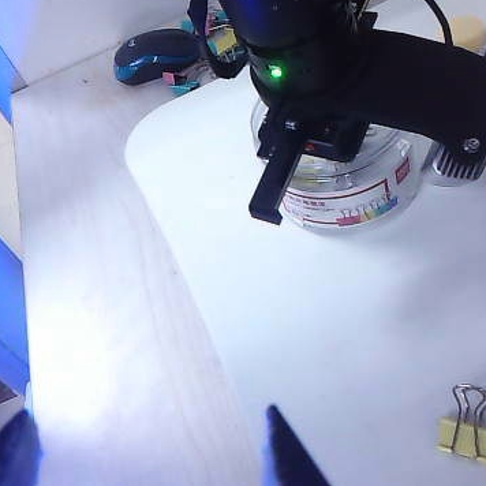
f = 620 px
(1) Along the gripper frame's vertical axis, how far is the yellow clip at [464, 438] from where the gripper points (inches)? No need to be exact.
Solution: 7 in down
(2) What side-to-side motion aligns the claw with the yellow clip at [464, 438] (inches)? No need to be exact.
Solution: 5 in right
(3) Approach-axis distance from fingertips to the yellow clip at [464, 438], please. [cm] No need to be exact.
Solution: ~13 cm
